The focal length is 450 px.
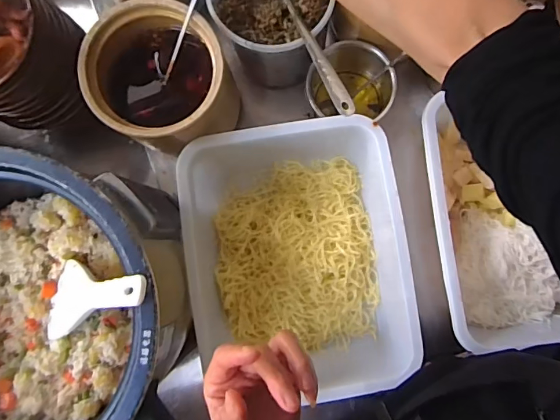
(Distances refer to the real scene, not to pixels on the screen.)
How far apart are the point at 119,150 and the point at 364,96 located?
1.379 feet

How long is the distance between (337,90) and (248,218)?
0.245m

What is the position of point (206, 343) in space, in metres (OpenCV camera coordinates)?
(-0.086, 0.159, 0.547)

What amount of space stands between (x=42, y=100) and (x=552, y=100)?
1.854ft

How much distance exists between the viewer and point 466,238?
0.606 meters

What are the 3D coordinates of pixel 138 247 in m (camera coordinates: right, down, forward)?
(-0.130, 0.035, 0.431)

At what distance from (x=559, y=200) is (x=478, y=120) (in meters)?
0.075

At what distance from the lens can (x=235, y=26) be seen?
1.848 ft

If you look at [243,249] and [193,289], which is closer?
[193,289]

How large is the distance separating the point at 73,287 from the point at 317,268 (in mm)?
294

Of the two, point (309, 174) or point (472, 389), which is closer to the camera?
point (472, 389)

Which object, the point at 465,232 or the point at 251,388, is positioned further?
the point at 465,232

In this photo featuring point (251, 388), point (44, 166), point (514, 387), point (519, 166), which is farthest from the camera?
point (44, 166)

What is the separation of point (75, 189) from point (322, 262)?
1.038 feet

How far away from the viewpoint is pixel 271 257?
2.063 feet

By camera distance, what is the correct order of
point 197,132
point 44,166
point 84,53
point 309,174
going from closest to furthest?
point 44,166 < point 84,53 < point 197,132 < point 309,174

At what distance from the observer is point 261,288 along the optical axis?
61.9 cm

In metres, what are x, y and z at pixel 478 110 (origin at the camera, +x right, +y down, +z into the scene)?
(0.117, -0.058, 0.253)

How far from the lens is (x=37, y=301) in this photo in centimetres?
56.5

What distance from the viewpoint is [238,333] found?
0.613m

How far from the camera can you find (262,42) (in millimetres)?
540

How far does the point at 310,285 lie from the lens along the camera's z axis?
0.618 m

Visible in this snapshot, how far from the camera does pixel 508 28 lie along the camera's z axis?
25.5cm
